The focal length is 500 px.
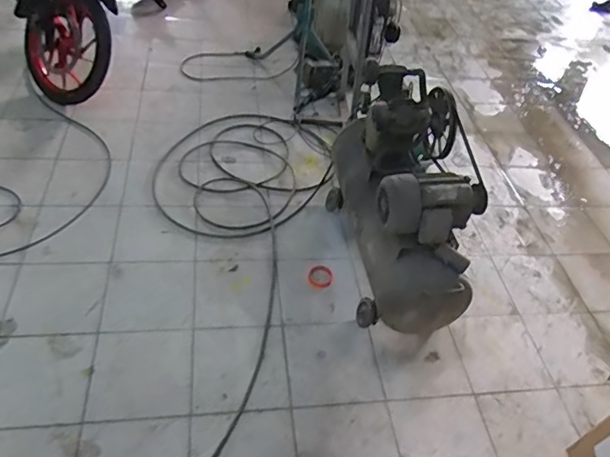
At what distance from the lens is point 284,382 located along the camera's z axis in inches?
60.79

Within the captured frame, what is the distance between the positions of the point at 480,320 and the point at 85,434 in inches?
52.87

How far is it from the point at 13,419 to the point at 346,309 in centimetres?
105.2

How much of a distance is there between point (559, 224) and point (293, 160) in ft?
4.020

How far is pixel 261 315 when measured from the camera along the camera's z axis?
171.1 centimetres

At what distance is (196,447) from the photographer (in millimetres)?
1386

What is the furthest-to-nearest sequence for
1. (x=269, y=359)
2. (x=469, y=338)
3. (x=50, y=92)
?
(x=50, y=92) > (x=469, y=338) > (x=269, y=359)

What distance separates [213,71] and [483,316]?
6.052 feet

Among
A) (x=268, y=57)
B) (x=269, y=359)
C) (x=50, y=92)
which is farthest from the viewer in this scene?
(x=268, y=57)

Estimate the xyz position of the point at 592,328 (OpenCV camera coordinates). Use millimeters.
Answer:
(1057, 367, 1836)

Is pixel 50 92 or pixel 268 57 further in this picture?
pixel 268 57

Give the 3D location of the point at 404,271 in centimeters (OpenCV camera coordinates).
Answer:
(29.7, 12.7, 149.8)

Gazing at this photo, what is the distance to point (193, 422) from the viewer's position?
56.45 inches

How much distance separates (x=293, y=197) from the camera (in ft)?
6.954

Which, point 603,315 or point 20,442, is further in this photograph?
point 603,315

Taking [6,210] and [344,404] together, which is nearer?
[344,404]

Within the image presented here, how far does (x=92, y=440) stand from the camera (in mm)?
1362

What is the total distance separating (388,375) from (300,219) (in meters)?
0.720

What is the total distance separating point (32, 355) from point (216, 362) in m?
0.538

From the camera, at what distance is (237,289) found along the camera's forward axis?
1.786 m

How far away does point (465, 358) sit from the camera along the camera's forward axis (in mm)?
1708

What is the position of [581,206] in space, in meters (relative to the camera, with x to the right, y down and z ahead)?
(1.305, -0.103, 2.371)

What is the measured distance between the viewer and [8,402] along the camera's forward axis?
1393 mm
